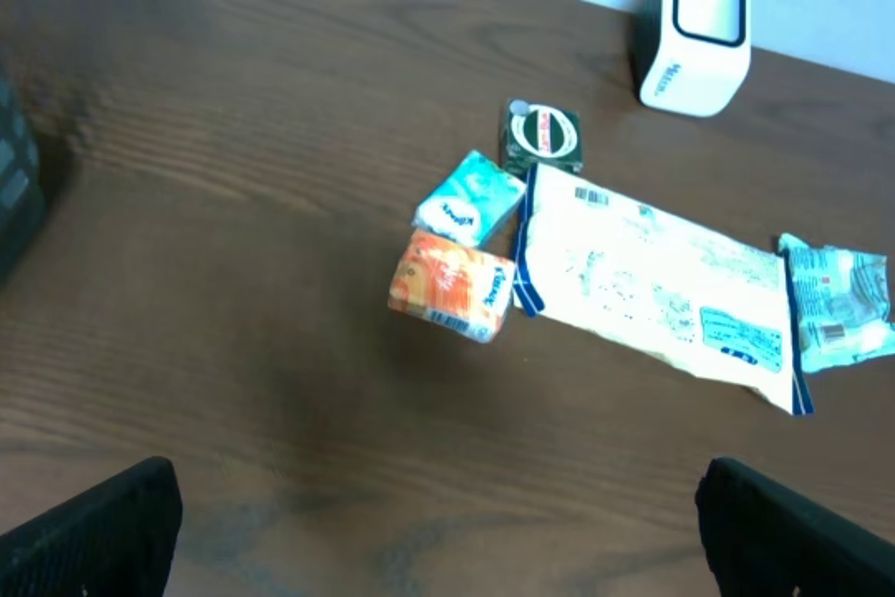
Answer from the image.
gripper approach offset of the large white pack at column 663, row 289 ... 259 mm
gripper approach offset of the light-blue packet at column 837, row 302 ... 280 mm
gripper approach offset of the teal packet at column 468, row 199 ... 297 mm
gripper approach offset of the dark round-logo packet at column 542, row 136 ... 370 mm
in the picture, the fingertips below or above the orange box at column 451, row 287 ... Below
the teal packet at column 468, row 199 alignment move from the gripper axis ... 23 mm to the right, then 31 mm down
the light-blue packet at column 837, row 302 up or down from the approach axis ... Down
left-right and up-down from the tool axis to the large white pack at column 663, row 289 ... 155 mm to the right, then 82 mm down
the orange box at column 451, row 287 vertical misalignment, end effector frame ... 73 mm down
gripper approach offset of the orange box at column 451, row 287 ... 242 mm
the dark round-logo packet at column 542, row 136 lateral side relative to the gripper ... Right
